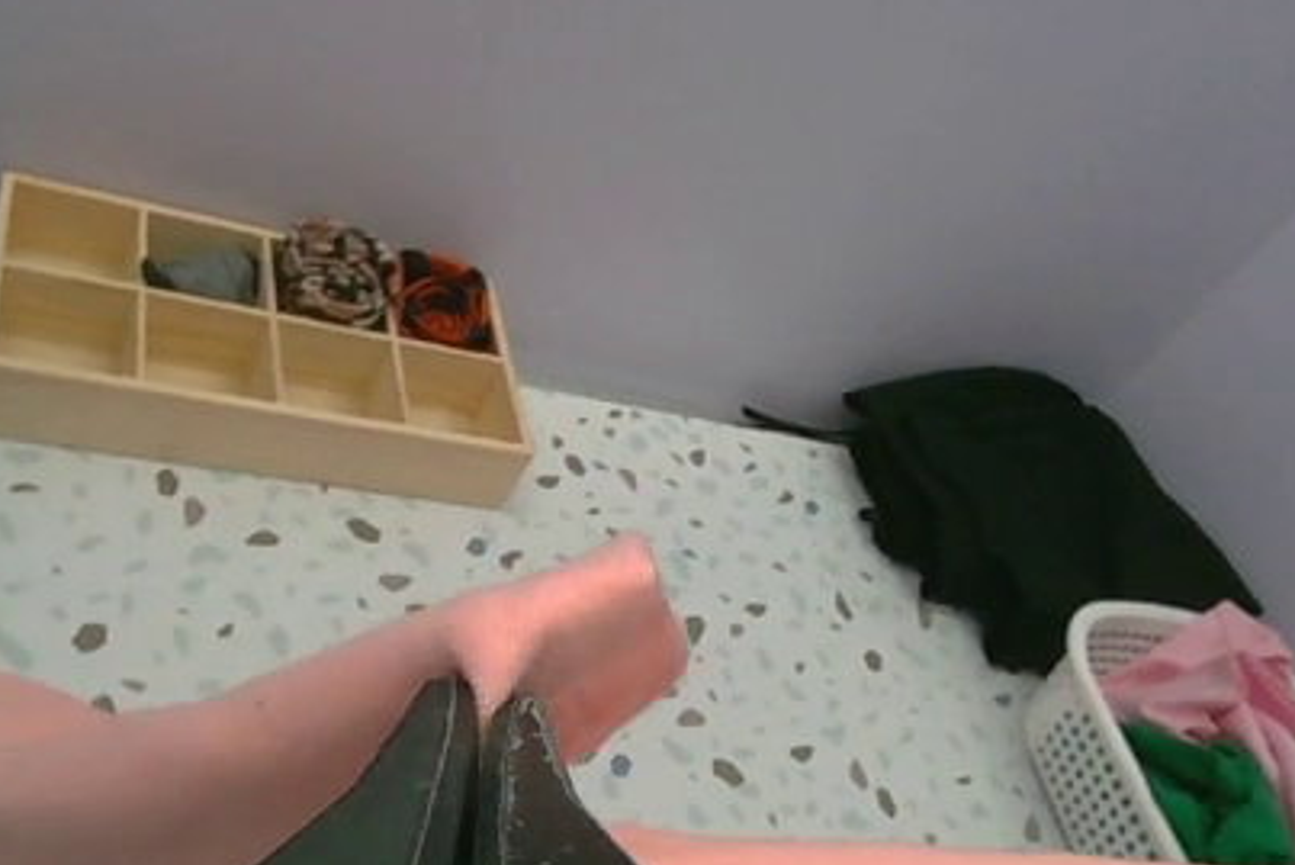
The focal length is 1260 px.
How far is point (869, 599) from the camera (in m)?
0.89
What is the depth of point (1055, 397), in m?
1.03
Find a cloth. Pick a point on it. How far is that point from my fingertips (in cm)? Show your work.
Where the fingertips would meet: pixel (484, 713), depth: about 14.8 cm
Cloth: pixel (1222, 808), depth: about 72.2 cm
Forward = object depth - fingertip depth = 72.2 - 14.8 = 57.4 cm
Right of the fingertips: about 39.7 cm
Down from the fingertips: about 15.2 cm
Straight-line distance = sqrt(forward^2 + right^2 + down^2) = sqrt(57.4^2 + 39.7^2 + 15.2^2) = 71.4 cm
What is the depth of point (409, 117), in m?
0.74
